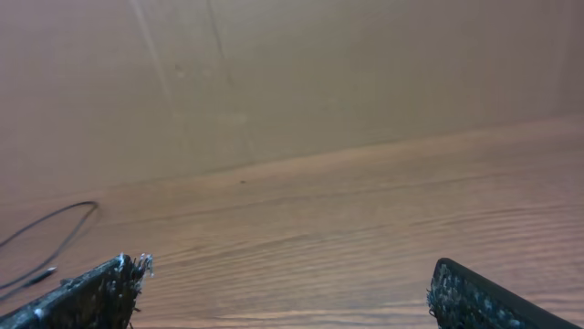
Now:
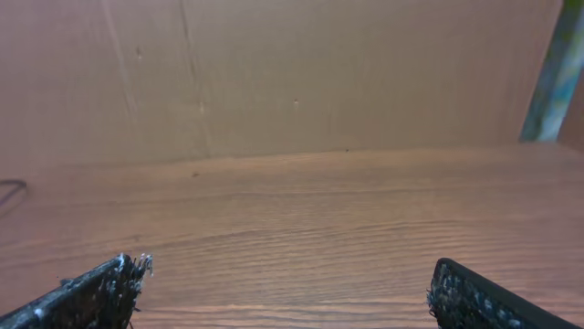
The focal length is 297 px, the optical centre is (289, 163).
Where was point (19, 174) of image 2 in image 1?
[90, 194]
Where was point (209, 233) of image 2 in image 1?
[263, 239]
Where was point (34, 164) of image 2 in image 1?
[100, 185]
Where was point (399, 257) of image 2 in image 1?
[461, 253]
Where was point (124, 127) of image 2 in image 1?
[173, 143]
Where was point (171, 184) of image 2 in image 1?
[221, 193]
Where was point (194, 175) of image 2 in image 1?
[242, 181]
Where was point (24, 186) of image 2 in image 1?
[97, 206]
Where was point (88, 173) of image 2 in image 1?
[147, 188]
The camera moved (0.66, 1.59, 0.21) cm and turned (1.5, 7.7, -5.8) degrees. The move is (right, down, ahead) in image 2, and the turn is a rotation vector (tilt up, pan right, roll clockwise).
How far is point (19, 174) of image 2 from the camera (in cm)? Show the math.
Match in image 1: (90, 194)
Lens distortion: small
Without the rotation = (90, 194) rotated by (-1.5, -7.7, 5.8) degrees = (23, 181)
Disparity in y = 181 - 174 = 7 px, too small to triangulate
Estimated depth ≈ 63.5 cm
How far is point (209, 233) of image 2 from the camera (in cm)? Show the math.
Match in image 1: (263, 239)
Lens distortion: small
Without the rotation = (263, 239) rotated by (-1.5, -7.7, 5.8) degrees = (214, 244)
Disparity in y = 244 - 233 = 11 px
Pixels from centre = 244 - 163 = 81 px
Depth = (focal length · move down - pixels from centre · move ahead) / disparity = (297 · 1.59 - 81 · 0.21) / 11 = (472.23 - 17.01) / 11 = 455.22 / 11 = 41.4 cm
